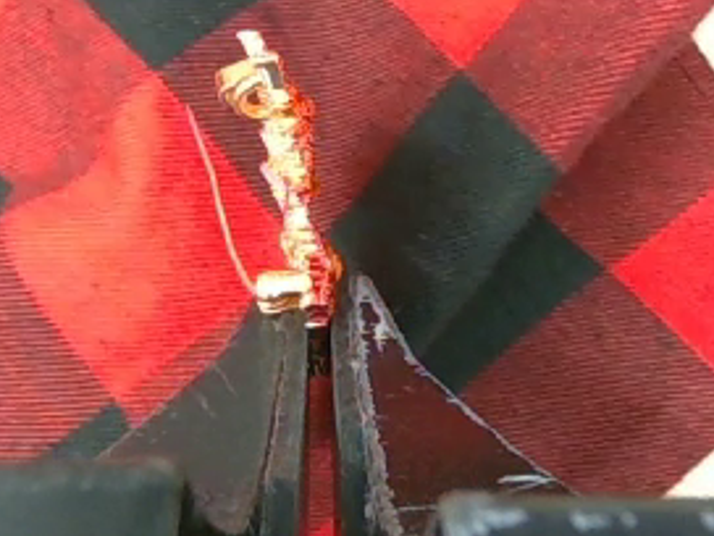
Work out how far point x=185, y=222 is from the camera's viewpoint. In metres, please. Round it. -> 0.17
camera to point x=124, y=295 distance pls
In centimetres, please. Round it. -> 17
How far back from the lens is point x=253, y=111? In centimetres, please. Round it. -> 13
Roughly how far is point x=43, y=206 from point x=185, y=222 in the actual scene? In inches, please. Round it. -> 1
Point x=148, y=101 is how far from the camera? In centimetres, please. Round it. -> 17
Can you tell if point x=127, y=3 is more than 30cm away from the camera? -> No
